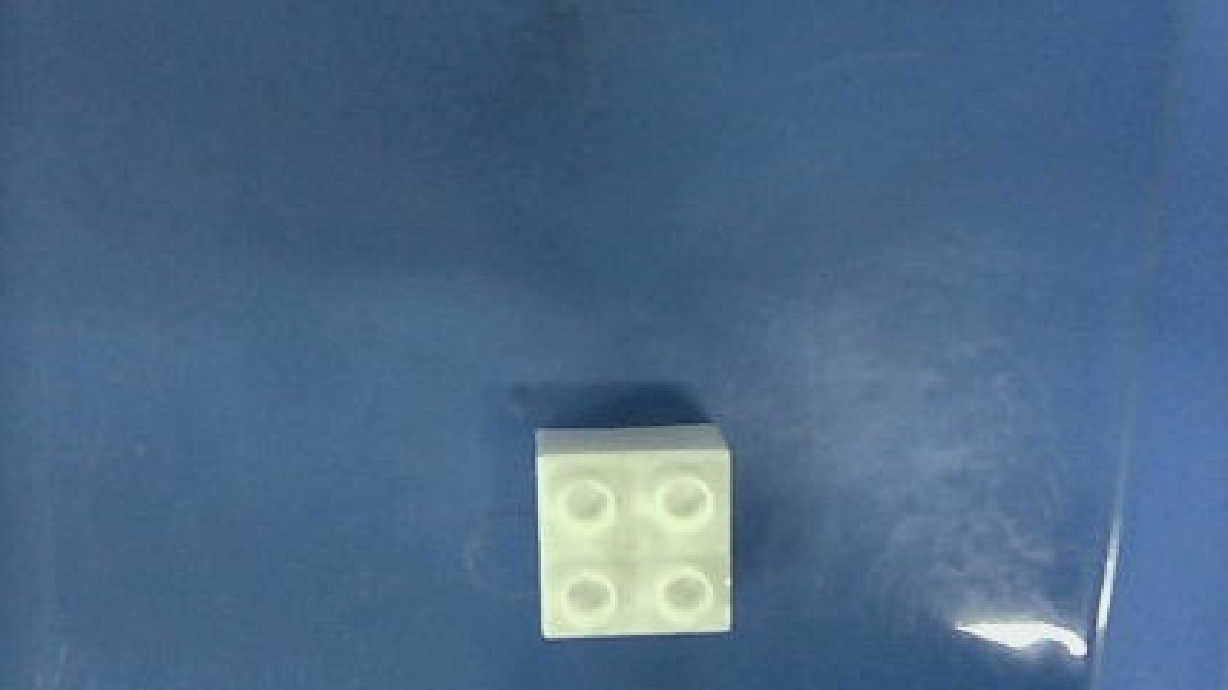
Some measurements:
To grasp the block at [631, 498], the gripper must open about 1.3 inches.
